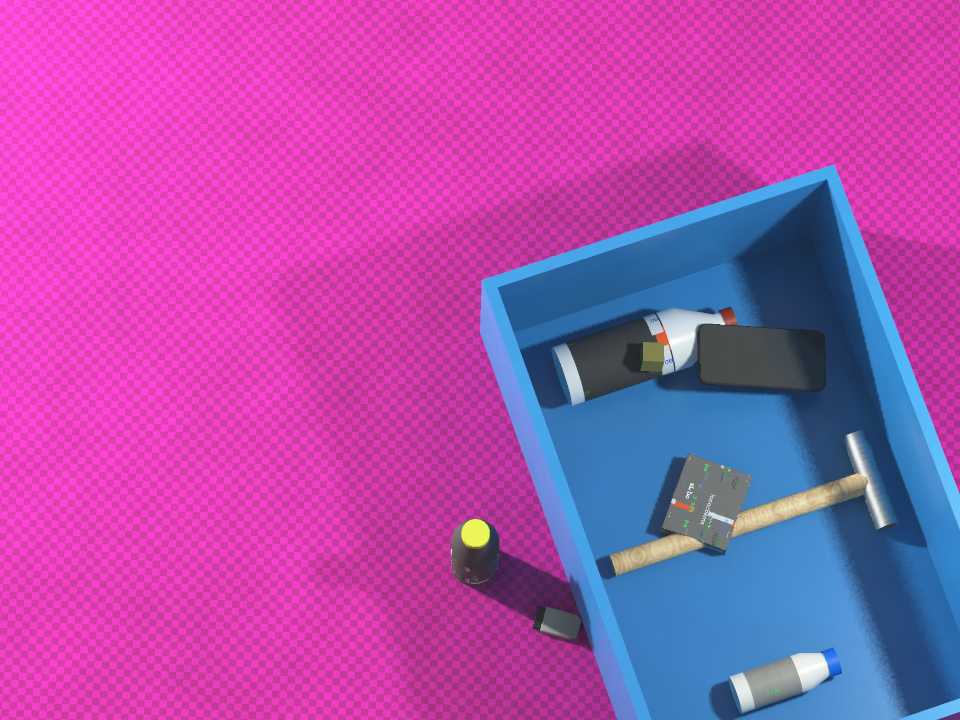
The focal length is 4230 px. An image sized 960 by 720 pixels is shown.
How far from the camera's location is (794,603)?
4.639 meters

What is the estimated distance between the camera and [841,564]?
465.0 cm

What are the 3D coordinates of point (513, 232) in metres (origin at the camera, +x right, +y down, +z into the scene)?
(0.038, -0.143, 4.745)

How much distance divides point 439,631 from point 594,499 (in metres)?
0.226

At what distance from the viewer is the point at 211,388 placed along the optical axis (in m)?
4.697

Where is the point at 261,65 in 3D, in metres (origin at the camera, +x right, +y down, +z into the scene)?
(-0.248, -0.334, 4.791)

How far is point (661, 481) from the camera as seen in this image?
467.2 centimetres

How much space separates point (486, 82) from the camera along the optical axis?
15.709ft

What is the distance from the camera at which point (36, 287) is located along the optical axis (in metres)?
4.724

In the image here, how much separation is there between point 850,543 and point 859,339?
0.225 metres

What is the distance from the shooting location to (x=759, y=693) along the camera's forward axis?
4.573m

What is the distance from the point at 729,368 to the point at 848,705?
1.280 ft

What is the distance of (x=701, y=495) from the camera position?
4.642m

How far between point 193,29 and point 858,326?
2.726 feet
